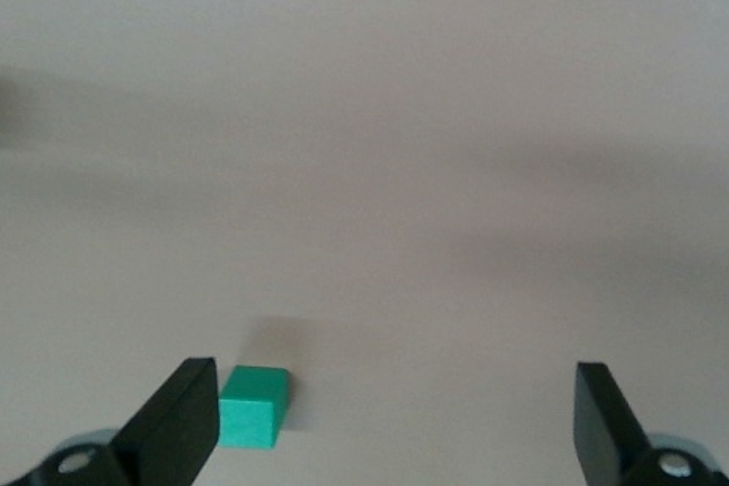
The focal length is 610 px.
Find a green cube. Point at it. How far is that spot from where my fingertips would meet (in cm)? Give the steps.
Where the fingertips would meet: at (403, 376), depth ≈ 16.4 cm
Green cube: at (253, 406), depth ≈ 51.2 cm
Forward = object depth − fingertip depth = 51.2 − 16.4 = 34.8 cm
Right of the fingertips ≈ -15.0 cm
Down from the fingertips ≈ 15.3 cm
Distance = √(forward² + right² + down²) = √(34.8² + (-15.0)² + 15.3²) = 40.9 cm
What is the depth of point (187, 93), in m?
0.50
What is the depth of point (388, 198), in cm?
52.1
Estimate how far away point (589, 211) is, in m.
0.53
